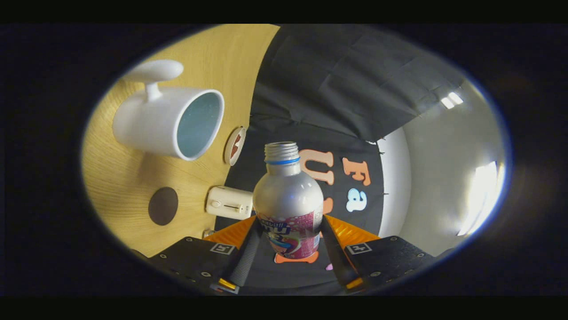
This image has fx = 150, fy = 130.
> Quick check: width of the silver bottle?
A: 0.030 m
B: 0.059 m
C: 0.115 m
B
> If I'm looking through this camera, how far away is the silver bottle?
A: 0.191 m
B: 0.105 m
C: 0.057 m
B
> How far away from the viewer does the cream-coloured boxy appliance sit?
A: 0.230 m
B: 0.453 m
B
